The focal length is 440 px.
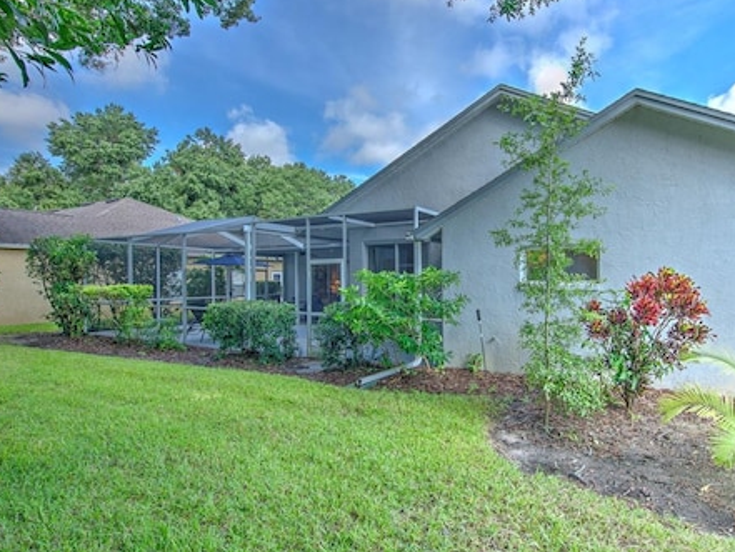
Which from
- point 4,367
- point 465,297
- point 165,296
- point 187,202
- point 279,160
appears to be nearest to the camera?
point 465,297

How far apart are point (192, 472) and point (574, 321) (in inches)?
185

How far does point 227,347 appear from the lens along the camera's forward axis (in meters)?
10.6

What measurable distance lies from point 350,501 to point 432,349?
426cm

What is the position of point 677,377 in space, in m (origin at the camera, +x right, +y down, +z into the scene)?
(4.91, 1.61, 6.27)

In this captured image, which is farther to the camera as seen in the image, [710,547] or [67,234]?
[67,234]

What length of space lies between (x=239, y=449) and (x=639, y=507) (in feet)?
12.5

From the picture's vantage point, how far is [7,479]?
4.36m

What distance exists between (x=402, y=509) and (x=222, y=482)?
1.63 m

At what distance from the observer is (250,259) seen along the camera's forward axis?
11631 millimetres

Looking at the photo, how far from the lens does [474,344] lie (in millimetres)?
8299

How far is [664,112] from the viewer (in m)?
6.07

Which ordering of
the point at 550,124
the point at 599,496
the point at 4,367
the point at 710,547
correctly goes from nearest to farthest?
the point at 710,547, the point at 599,496, the point at 550,124, the point at 4,367

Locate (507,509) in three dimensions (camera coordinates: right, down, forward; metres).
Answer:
(1.10, 1.80, 3.30)

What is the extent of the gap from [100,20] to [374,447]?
4231 millimetres

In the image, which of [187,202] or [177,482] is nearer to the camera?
[177,482]

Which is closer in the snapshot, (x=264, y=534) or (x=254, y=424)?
(x=264, y=534)

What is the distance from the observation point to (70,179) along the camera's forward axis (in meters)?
35.3

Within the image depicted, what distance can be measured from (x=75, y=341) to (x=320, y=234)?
24.4 feet

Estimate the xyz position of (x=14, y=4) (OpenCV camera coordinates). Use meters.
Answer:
(-1.62, -1.28, 2.27)

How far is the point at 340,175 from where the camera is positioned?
45.3m

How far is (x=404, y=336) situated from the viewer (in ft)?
25.5

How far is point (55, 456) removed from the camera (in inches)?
191
